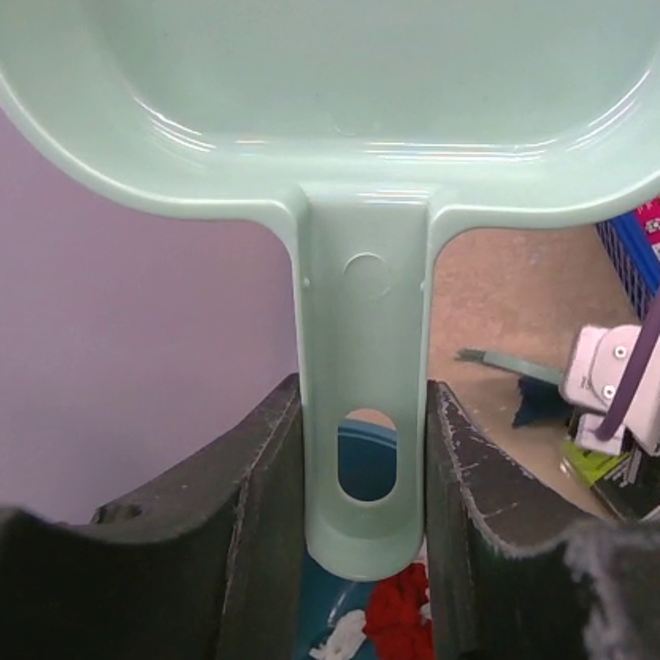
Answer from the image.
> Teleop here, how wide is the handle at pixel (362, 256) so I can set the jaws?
25 millimeters
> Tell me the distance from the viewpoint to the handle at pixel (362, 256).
120 millimeters
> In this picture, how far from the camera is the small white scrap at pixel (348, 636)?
522 millimeters
